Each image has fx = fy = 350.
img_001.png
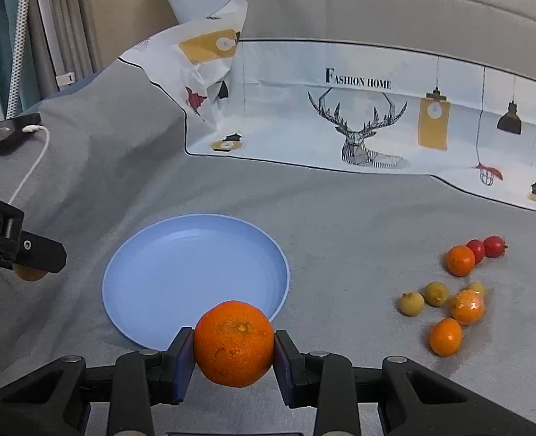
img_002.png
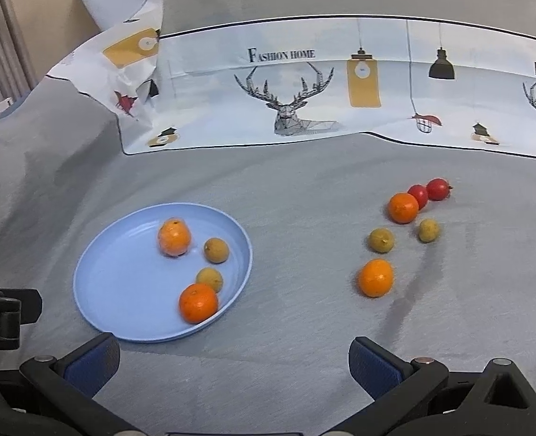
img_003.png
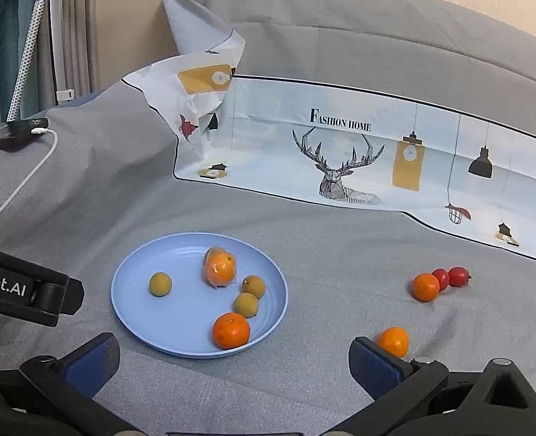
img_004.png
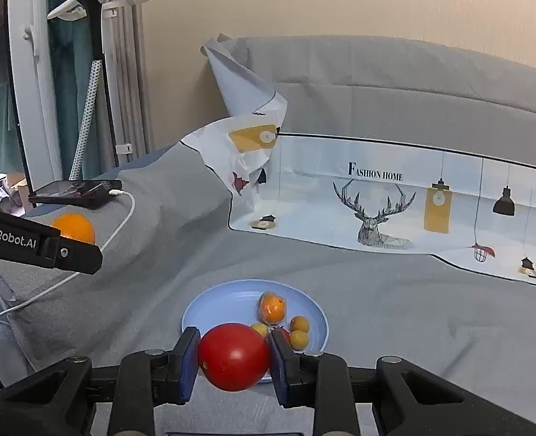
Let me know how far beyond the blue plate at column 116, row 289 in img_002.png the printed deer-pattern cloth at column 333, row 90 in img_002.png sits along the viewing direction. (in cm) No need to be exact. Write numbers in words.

thirty centimetres

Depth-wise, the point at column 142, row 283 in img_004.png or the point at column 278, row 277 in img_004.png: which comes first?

the point at column 142, row 283 in img_004.png

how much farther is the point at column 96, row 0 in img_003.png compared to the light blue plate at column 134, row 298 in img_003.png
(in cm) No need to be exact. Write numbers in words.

fifty centimetres

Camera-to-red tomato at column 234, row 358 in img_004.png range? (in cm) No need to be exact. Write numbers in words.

twelve centimetres

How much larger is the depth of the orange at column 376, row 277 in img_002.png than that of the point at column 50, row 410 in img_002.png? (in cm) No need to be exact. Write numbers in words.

twenty-seven centimetres

